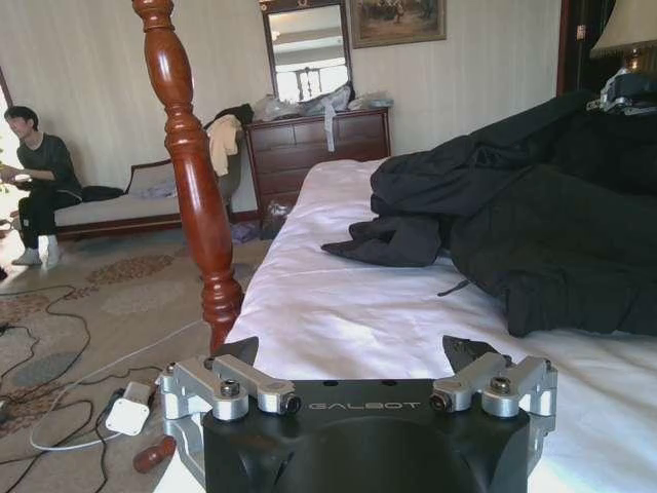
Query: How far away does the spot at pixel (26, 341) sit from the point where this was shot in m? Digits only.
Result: 1.92
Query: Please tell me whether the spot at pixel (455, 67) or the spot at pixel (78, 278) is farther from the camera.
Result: spot at pixel (455, 67)
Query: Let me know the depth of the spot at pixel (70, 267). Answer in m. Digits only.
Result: 3.07
